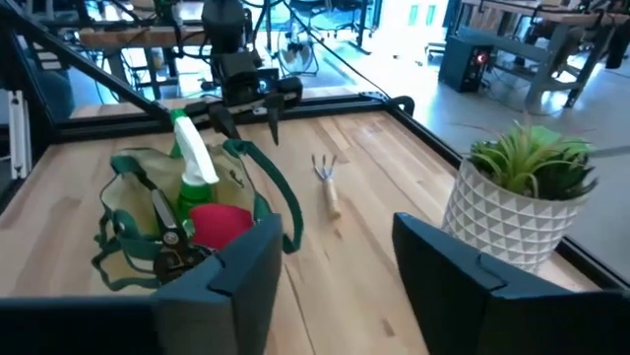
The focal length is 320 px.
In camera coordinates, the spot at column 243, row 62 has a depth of 45.5 centimeters.
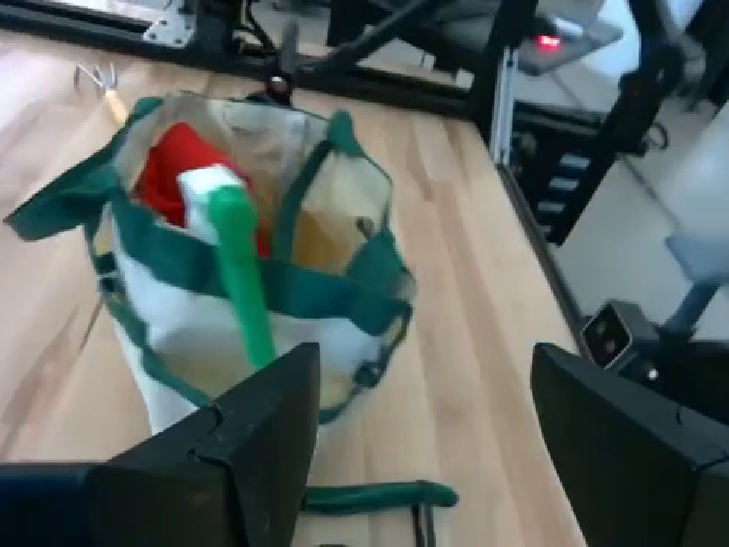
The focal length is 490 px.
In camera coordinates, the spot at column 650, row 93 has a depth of 70.8 centimeters.
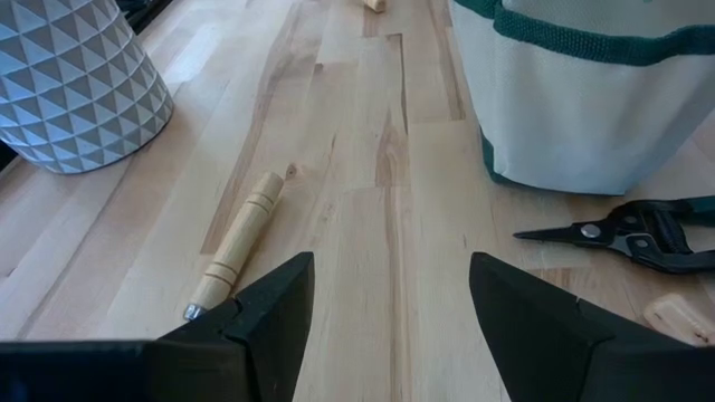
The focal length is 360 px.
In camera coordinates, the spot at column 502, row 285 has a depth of 8.6 centimeters.
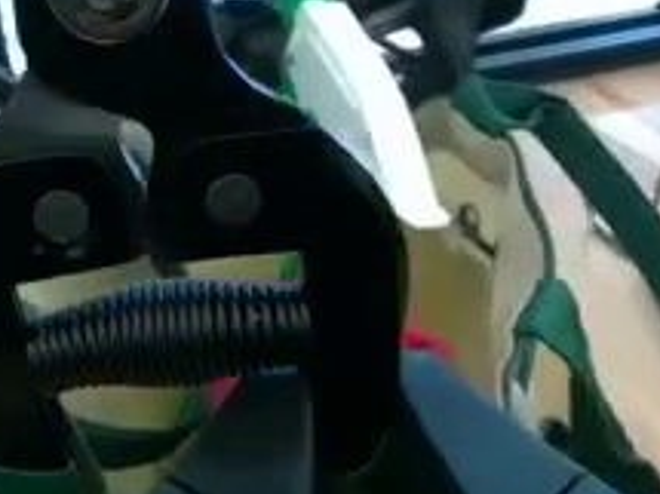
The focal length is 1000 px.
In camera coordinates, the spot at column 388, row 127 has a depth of 23.9 centimeters.
